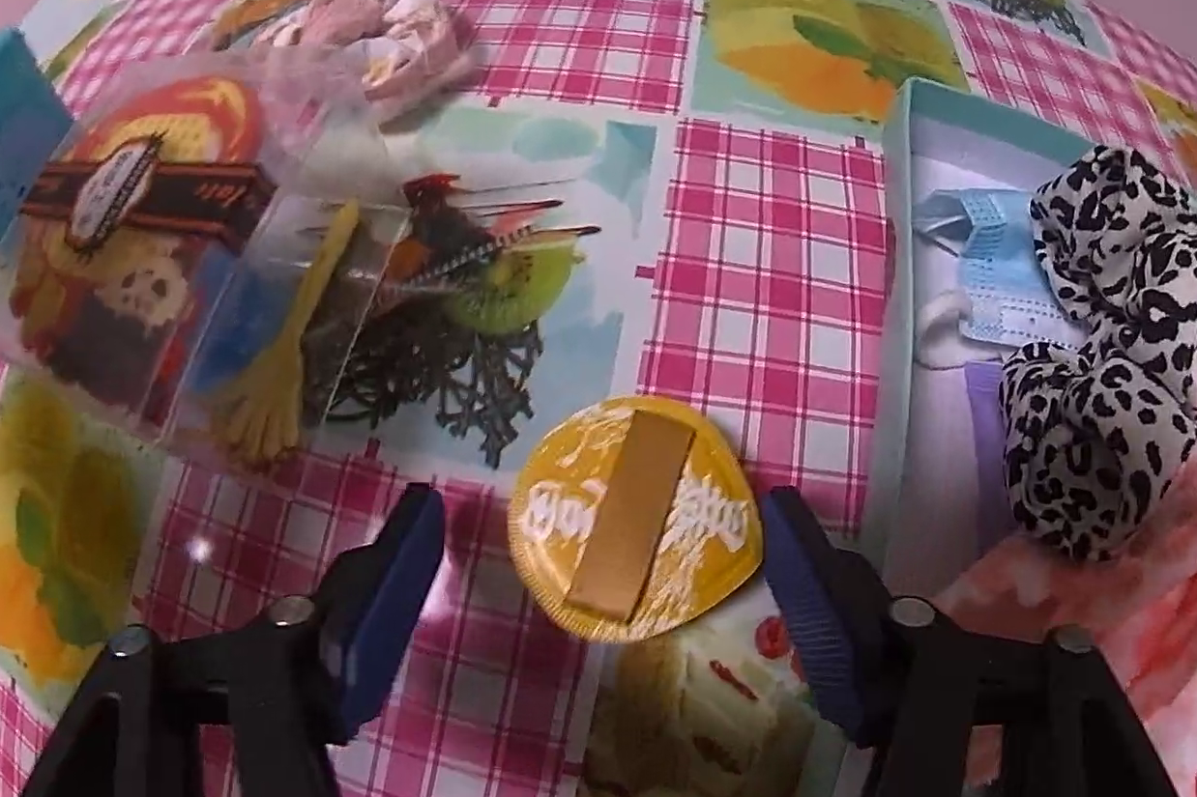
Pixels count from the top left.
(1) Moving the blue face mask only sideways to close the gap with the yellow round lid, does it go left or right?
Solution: Left.
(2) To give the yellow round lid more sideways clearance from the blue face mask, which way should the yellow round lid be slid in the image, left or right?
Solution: Left.
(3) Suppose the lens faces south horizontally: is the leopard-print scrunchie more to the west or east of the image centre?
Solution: West.
